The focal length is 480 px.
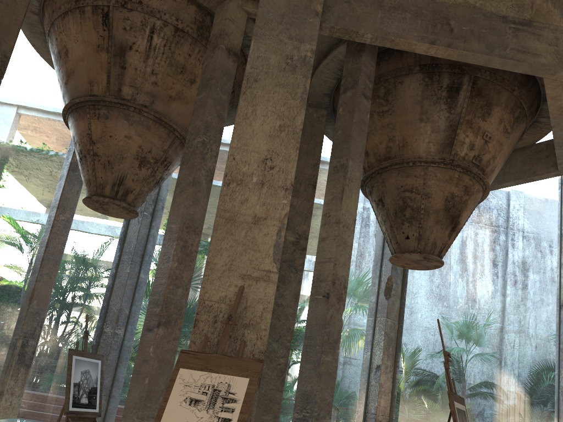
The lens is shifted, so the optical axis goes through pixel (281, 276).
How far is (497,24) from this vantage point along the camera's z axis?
601 cm

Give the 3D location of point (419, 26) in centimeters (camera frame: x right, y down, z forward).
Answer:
(168, -305, 591)

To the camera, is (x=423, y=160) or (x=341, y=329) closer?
(x=341, y=329)

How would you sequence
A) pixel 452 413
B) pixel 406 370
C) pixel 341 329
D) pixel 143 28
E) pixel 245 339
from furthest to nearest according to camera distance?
pixel 406 370 → pixel 143 28 → pixel 341 329 → pixel 245 339 → pixel 452 413

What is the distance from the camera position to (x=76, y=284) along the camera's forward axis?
120ft

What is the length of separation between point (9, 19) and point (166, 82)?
204 centimetres

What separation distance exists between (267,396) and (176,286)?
2.92m

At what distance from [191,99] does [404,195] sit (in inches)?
136

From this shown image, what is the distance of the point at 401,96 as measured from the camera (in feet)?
22.6

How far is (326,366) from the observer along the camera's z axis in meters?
5.43

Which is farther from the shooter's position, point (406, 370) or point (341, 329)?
point (406, 370)

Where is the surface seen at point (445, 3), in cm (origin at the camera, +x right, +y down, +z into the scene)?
(205, -340, 602)

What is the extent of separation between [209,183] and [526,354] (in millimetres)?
49631

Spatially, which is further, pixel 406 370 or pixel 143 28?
pixel 406 370

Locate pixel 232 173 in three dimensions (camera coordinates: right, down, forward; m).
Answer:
(-0.43, -0.91, 4.31)

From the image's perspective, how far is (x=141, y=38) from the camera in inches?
257

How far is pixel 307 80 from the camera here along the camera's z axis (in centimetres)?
460

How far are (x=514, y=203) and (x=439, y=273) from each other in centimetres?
1152

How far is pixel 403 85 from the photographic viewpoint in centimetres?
686

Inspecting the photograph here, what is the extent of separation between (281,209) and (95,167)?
12.7 ft

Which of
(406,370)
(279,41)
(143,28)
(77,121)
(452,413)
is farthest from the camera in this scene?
(406,370)

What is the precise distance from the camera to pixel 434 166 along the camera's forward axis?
6.89m

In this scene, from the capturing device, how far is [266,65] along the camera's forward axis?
4600 mm
